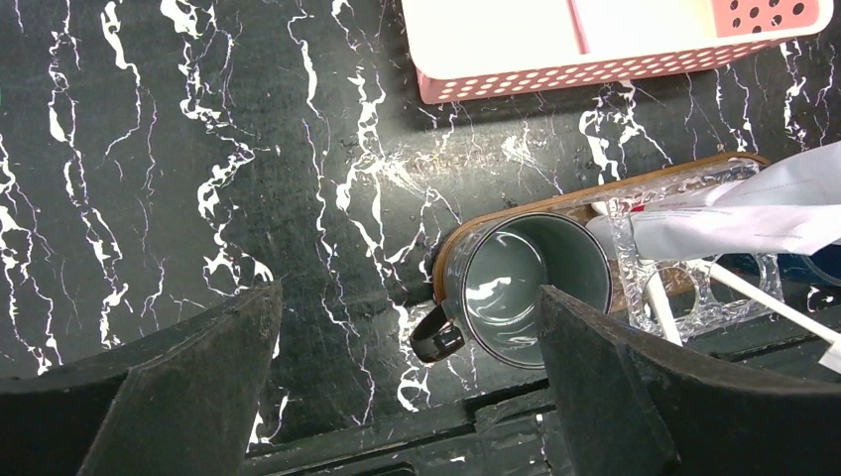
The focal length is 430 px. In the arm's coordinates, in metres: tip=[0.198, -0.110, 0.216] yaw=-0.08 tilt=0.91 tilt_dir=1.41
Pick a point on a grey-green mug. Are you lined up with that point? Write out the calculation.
Grey-green mug: at (526, 288)
Where the gripper would land if it went straight down: (385, 270)
Offset right in the image ~ 0.103 m
Offset up in the image ~ -0.012 m
Image right, in the arm's axes = (cos(yaw), sin(yaw)) = (cos(-0.08), sin(-0.08)) = (0.997, -0.080)
Image up, in the arm's axes = (-sin(yaw), cos(yaw)) = (0.080, 0.997)
Move = offset right * image right + offset up * image up = 0.103 * (0.997, -0.080) + (-0.012) * (0.080, 0.997) = (0.102, -0.020) m
Target = tip + move = (0.198, -0.110) + (0.102, -0.020) = (0.300, -0.130) m
Length of the move = sqrt(0.102**2 + (-0.020)**2) = 0.104 m
Lined up (within 0.02 m)? 0.104 >= 0.02, so no
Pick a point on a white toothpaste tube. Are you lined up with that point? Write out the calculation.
White toothpaste tube: at (734, 213)
Where the gripper would land if it went straight down: (385, 270)
Offset right in the image ~ 0.159 m
Offset up in the image ~ 0.033 m
Image right, in the arm's axes = (cos(yaw), sin(yaw)) = (cos(-0.08), sin(-0.08)) = (0.997, -0.080)
Image up, in the arm's axes = (-sin(yaw), cos(yaw)) = (0.080, 0.997)
Move = offset right * image right + offset up * image up = 0.159 * (0.997, -0.080) + 0.033 * (0.080, 0.997) = (0.161, 0.020) m
Target = tip + move = (0.198, -0.110) + (0.161, 0.020) = (0.359, -0.090) m
Length of the move = sqrt(0.161**2 + 0.020**2) = 0.162 m
Lined up (within 0.02 m)? 0.162 >= 0.02, so no
